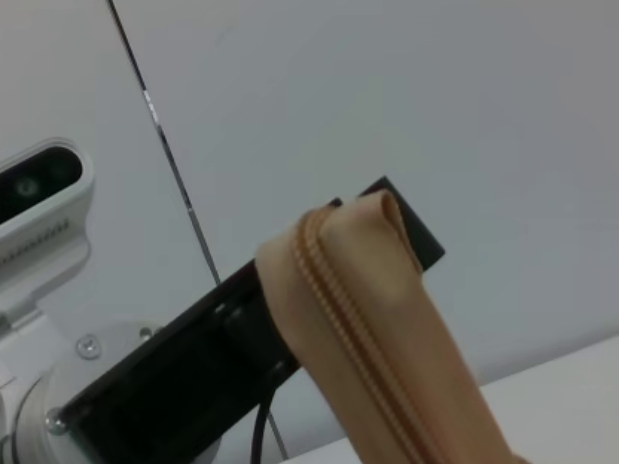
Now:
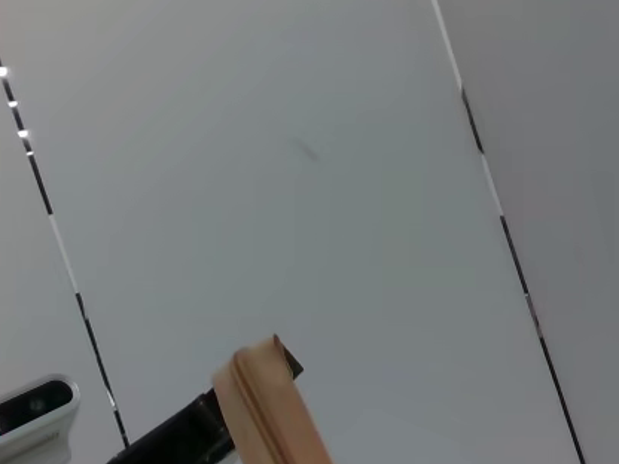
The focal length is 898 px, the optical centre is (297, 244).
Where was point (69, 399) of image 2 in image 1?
[77, 176]
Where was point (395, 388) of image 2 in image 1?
[515, 132]
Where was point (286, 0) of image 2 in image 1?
out of view
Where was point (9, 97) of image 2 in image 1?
out of view
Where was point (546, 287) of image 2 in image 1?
out of view
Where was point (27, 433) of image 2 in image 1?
[15, 233]
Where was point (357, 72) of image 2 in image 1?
out of view
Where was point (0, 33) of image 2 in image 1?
out of view
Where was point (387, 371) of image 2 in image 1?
[507, 109]
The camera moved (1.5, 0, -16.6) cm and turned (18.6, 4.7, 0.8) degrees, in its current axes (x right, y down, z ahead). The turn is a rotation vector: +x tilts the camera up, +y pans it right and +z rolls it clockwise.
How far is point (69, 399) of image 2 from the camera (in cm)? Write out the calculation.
Match in image 1: (77, 176)
Lens distortion: small
Without the rotation = (77, 176) rotated by (-18.6, -4.7, -0.8) degrees = (-10, 478)
Parallax in x = -10 - 69 = -79 px
Pixels from centre = -10 - 297 = -307 px
Depth = (focal length * move right - pixels from centre * move ahead) / parallax = (898 * 1.5 - (-307) * (-16.6)) / (-79) = (1347 - 5096.2) / (-79) = -3749.2 / (-79) = 47.5 cm
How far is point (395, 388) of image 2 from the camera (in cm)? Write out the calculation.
Match in image 1: (515, 132)
Lens distortion: small
Without the rotation = (515, 132) rotated by (-18.6, -4.7, -0.8) degrees = (440, 424)
Parallax in x = 440 - 395 = 45 px
Pixels from centre = 440 - 297 = 143 px
Depth = (focal length * move right - pixels from centre * move ahead) / parallax = (898 * 1.5 - 143 * (-16.6)) / 45 = (1347 - (-2373.8)) / 45 = 3720.8 / 45 = 82.7 cm
